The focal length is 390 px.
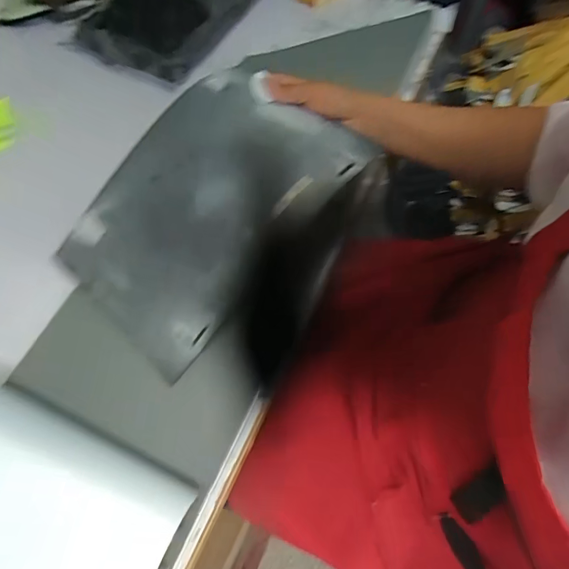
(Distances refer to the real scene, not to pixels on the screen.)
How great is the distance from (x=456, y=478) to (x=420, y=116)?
0.39 m

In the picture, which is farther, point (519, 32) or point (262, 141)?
point (519, 32)

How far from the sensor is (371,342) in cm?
44.1

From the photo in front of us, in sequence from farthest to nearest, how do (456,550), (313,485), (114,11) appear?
1. (114,11)
2. (313,485)
3. (456,550)

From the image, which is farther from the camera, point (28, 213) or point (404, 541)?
point (28, 213)

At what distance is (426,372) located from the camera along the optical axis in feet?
1.42

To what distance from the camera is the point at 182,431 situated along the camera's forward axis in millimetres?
439

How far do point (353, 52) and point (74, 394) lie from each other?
65.6 centimetres

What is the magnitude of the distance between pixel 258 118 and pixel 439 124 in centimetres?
20.4

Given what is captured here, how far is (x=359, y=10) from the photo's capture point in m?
0.78

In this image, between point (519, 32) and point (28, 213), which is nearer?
point (28, 213)

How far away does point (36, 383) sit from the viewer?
403 mm

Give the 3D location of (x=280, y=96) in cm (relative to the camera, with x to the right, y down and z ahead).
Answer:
(-0.5, -21.3, 43.7)

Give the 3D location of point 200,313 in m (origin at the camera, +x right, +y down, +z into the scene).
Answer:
(-0.088, 0.030, 0.404)

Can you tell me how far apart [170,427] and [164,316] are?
0.13 m

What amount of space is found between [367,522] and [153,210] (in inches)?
16.32

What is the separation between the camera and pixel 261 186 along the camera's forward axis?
0.41m

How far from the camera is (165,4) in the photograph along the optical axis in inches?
28.80

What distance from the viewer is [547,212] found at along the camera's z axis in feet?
1.06

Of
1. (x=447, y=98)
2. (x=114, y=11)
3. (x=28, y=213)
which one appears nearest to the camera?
(x=28, y=213)

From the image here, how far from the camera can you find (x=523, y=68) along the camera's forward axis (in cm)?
69.7

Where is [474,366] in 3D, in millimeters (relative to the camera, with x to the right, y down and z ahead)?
(205, 89, 415)

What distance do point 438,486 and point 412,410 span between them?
0.08 meters
